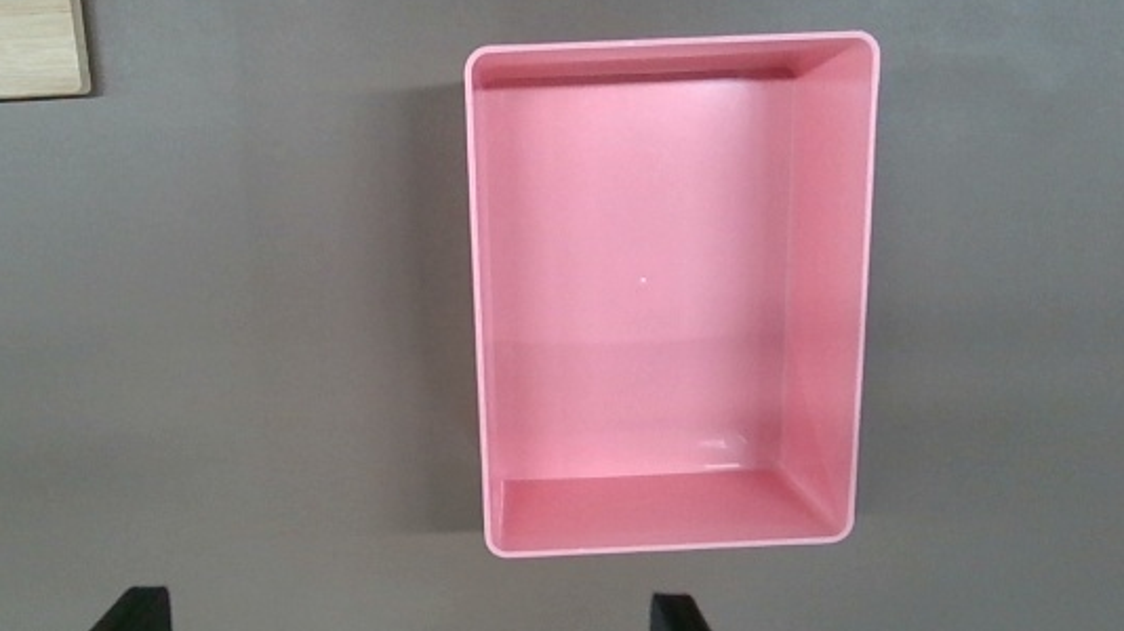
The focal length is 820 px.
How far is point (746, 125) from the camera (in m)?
0.571
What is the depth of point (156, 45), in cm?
56.1
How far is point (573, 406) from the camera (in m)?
0.613
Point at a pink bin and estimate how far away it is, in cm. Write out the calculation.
Location: (670, 188)
Opposite edges: (476, 302), (865, 286)
Span in pixels = sqrt((865 - 476)**2 + (302 - 286)**2) = 389 px
Real span ~ 25.5 cm
Distance from the camera = focal length * real span / span in pixels = 820 * 25.5 / 389 = 53.8 cm
